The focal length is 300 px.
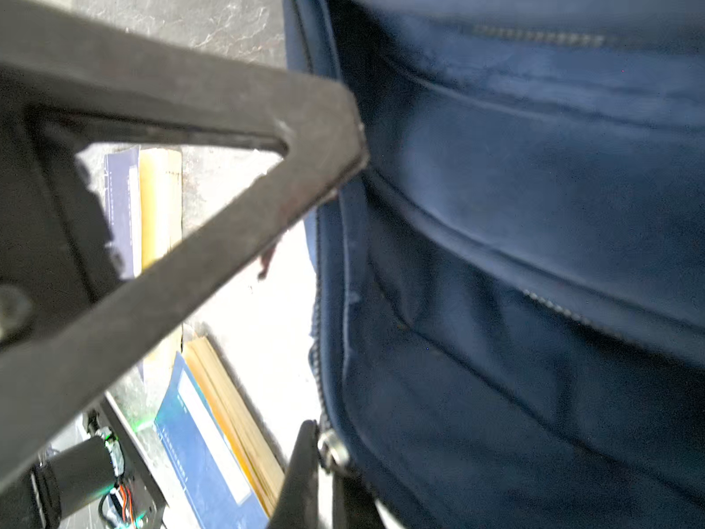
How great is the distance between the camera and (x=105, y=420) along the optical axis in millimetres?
346

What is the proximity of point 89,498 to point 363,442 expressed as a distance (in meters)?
0.416

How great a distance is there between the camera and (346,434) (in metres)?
0.082

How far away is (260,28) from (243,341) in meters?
0.191

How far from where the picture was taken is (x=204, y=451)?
22.5 cm

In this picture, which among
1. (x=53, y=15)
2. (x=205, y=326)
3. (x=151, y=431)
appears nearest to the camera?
(x=53, y=15)

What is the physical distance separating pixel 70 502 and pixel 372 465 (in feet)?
1.359

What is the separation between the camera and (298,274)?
0.585 feet

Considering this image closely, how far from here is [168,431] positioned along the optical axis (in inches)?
10.27

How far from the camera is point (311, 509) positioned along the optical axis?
6.0cm

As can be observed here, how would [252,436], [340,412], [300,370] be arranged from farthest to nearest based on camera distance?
[252,436] → [300,370] → [340,412]

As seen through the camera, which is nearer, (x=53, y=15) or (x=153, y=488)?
(x=53, y=15)

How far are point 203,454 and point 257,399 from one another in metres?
0.072

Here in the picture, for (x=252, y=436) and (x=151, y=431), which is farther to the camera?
(x=151, y=431)

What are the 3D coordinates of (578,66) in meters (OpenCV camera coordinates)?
(0.042, -0.035, 0.060)

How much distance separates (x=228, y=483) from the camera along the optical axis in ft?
0.690

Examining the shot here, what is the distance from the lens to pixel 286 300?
186 mm

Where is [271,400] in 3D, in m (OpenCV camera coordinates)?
(-0.057, 0.088, 0.201)

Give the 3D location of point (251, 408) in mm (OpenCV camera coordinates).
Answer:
(-75, 99, 213)

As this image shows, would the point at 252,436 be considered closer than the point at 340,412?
No

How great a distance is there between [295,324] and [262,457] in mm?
94

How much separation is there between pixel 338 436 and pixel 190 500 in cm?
27.3

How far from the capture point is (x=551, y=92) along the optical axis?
0.209ft
